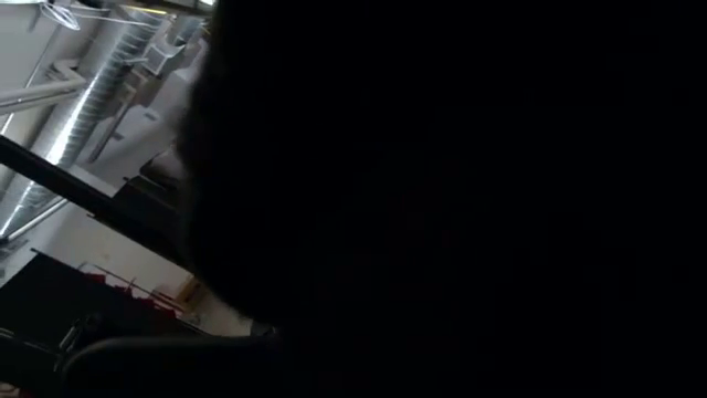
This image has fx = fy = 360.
Compared with the spot at pixel (175, 251), is the spot at pixel (6, 207) farther from the camera? Answer yes or no.
Yes.

What depth would a depth sensor at the camera report for the spot at pixel (145, 233)? Tell me briefly.
Around 695 mm.

Give me the direct distance from the spot at pixel (99, 207) to the spot at pixel (175, 251). Tell me briefly.
The distance is about 155 mm.

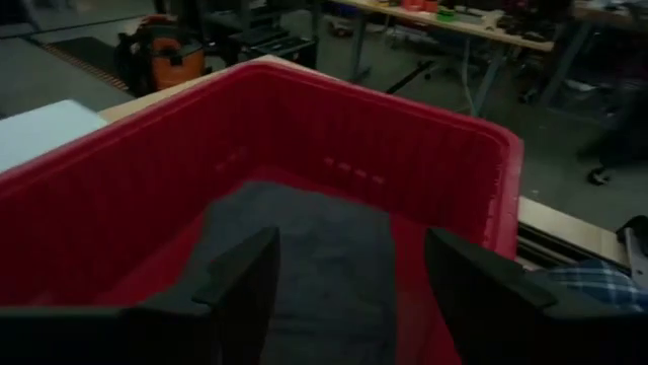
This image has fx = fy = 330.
Compared with the spot at pixel (224, 133), is the spot at pixel (12, 237) farther from the camera? Answer yes or no.
No.

What depth would a depth sensor at the camera report for the spot at pixel (597, 175)? Tell me briefly.
Around 2237 mm.

Give me the direct distance from the spot at pixel (573, 89) to the spot at pixel (224, 133). Tell me briefly.
The distance is about 2950 mm.

